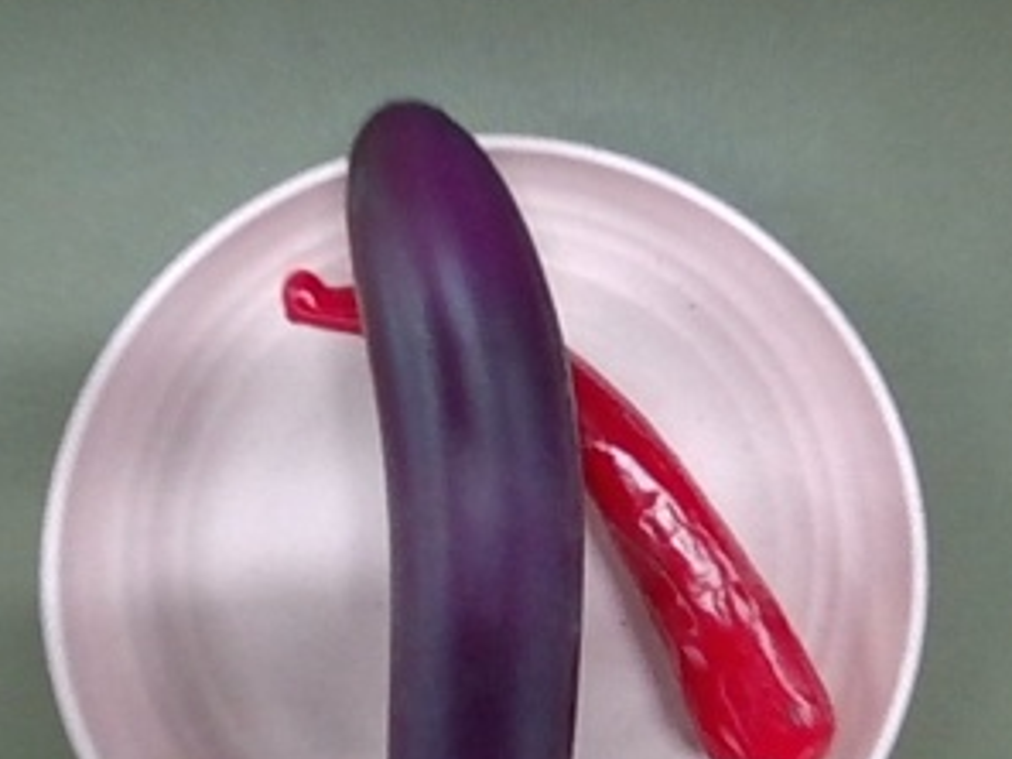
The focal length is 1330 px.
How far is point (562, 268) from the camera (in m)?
0.312
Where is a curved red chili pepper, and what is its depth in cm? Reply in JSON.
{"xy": [760, 706], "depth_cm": 28.8}
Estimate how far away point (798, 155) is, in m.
0.321
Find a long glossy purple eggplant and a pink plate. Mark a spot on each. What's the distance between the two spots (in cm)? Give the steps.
Long glossy purple eggplant: pixel (456, 295), depth ≈ 25.2 cm
Pink plate: pixel (213, 531), depth ≈ 31.1 cm
Gap in the image plane ≈ 7.8 cm
Depth gap = 31.1 - 25.2 = 5.9 cm
Total distance = √(gap in the image plane² + depth gap²) = √(7.8² + 5.9²) = 9.8 cm
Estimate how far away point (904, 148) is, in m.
0.321
